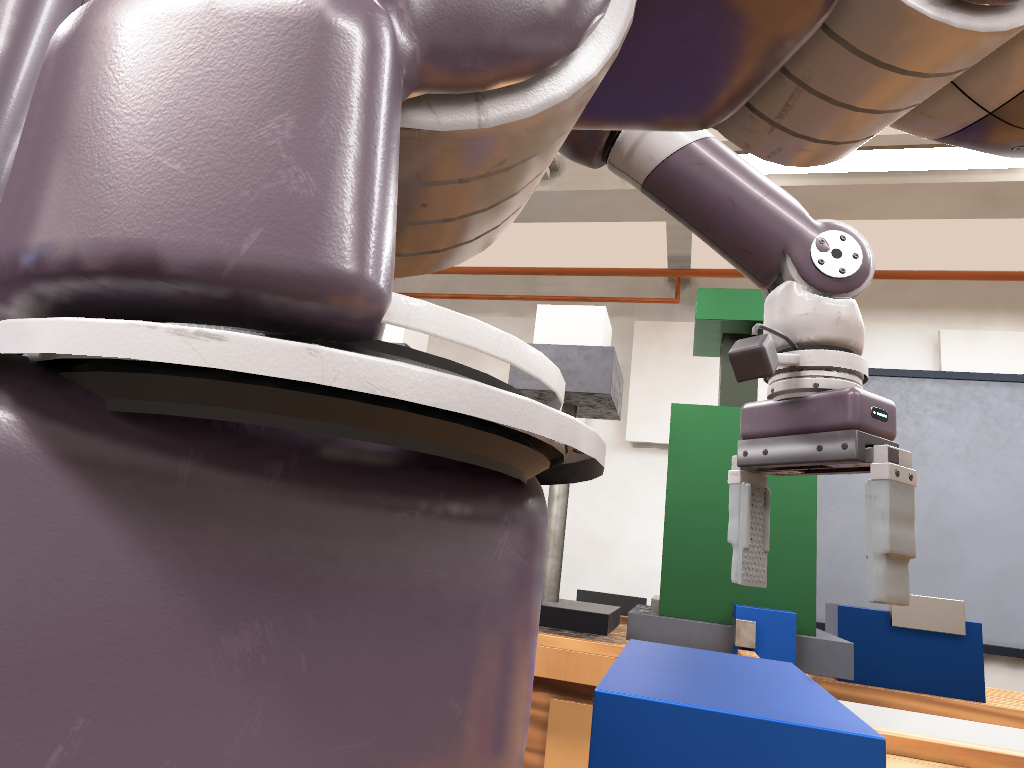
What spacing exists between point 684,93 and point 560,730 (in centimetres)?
194.4

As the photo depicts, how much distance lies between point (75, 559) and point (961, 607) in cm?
299.5

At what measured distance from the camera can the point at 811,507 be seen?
227.3cm

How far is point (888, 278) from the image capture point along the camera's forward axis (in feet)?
14.125

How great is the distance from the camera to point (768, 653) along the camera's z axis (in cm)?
207.4

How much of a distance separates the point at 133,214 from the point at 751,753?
467 mm

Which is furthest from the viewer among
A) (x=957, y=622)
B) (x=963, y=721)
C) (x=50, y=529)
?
(x=963, y=721)

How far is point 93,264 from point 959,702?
3002 millimetres

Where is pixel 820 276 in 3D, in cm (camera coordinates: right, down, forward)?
(21.8, -7.6, 47.4)

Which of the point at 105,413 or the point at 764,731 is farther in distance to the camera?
the point at 764,731

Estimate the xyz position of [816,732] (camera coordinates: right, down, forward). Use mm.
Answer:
(191, 218, 420)

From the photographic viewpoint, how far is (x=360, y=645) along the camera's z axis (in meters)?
0.120

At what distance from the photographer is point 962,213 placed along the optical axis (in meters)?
3.455

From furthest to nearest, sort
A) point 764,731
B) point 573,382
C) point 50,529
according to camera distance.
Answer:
point 573,382
point 764,731
point 50,529

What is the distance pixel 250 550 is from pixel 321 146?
67mm

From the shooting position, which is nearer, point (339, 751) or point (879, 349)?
point (339, 751)

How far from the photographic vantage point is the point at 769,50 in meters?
0.195

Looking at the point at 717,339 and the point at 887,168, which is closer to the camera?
the point at 717,339

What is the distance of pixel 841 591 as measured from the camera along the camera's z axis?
13.639 ft

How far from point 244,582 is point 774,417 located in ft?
1.433

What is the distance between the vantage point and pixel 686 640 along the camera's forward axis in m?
2.210

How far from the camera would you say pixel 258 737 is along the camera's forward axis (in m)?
0.109

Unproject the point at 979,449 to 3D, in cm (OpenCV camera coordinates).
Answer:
(291.9, 40.9, 418.6)
